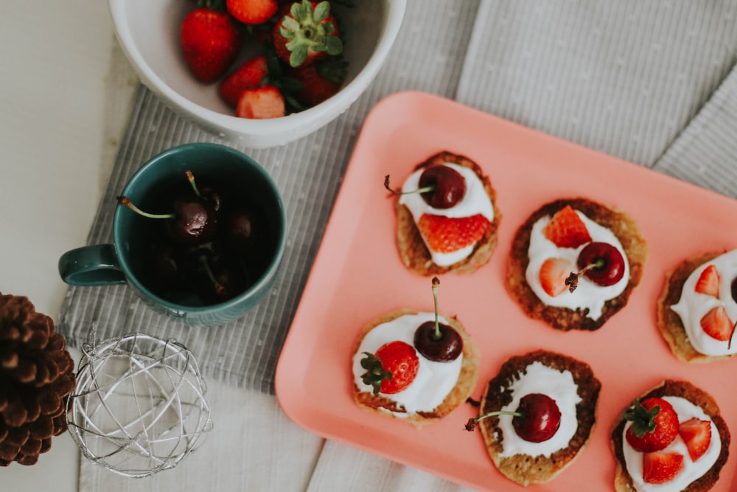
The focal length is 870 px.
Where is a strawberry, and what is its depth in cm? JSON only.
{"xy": [208, 43], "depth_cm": 39.7}
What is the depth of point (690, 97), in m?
0.477
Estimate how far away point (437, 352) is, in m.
0.437
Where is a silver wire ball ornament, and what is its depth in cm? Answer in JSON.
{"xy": [138, 404], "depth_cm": 44.2}
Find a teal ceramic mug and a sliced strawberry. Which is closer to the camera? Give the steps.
Teal ceramic mug: at (198, 258), depth: about 39.7 cm
Sliced strawberry: at (452, 231), depth: about 45.3 cm
Depths: 39.7 < 45.3
Closer to the camera: teal ceramic mug
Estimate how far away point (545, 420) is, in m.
0.437
